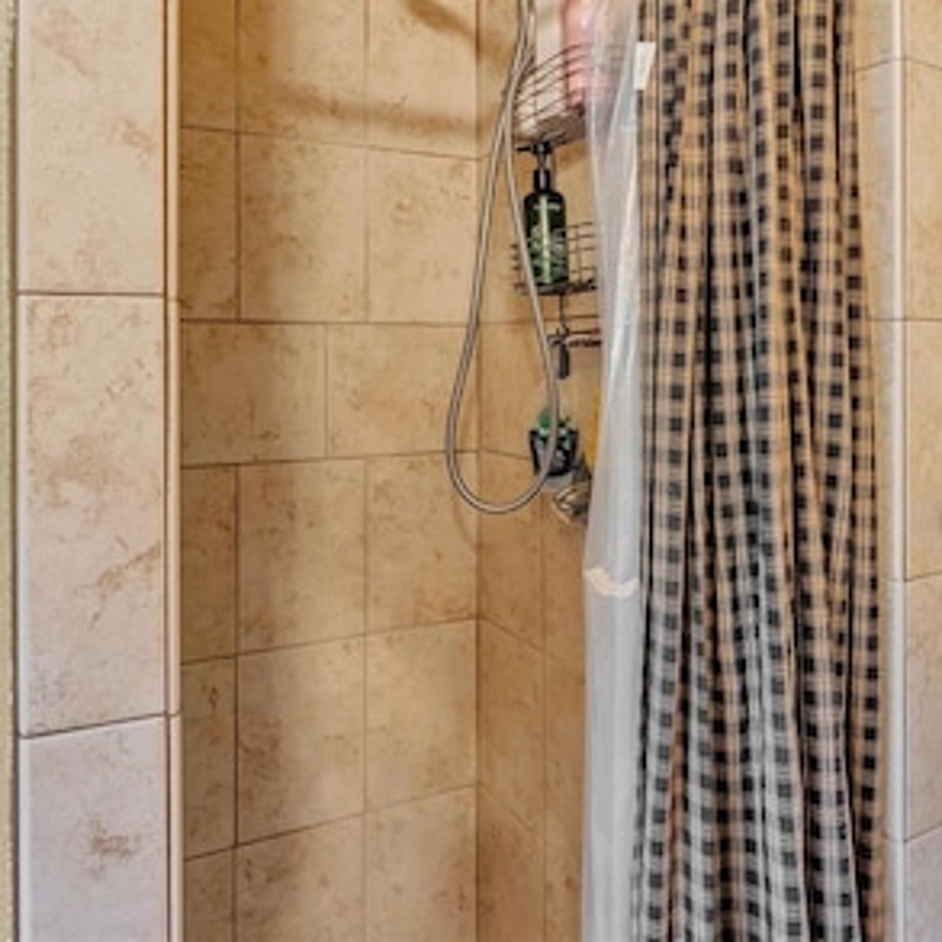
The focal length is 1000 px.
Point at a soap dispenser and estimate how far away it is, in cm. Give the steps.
Location: (544, 223)
Edge pixels: (541, 143), (551, 287)
Size in the image = sqrt((551 - 541)^2 + (287 - 143)^2) = 144 px
True size: about 19.9 cm
Depth = focal length * true size / size in the image = 1000 * 19.9 / 144 = 138.2 cm
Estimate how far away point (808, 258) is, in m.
0.992
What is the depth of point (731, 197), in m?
0.983
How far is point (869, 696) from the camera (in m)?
1.000
